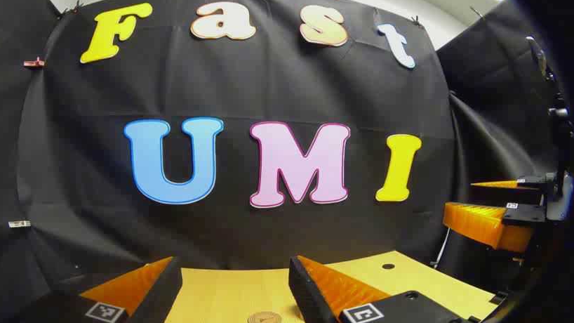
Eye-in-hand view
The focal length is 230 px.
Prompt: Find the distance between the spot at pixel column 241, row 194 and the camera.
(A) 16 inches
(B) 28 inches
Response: (B) 28 inches

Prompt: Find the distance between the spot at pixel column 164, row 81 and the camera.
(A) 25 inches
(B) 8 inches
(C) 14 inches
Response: (A) 25 inches

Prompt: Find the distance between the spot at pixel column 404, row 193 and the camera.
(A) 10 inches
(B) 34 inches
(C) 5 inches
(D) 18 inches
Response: (B) 34 inches

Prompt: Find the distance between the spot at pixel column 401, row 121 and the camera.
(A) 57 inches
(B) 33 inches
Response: (B) 33 inches

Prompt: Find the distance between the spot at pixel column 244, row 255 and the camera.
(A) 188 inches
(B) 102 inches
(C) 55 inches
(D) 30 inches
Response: (D) 30 inches

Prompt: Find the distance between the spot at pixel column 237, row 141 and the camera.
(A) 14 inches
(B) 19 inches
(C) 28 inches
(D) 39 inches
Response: (C) 28 inches

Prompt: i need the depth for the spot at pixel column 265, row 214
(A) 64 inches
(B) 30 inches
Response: (B) 30 inches

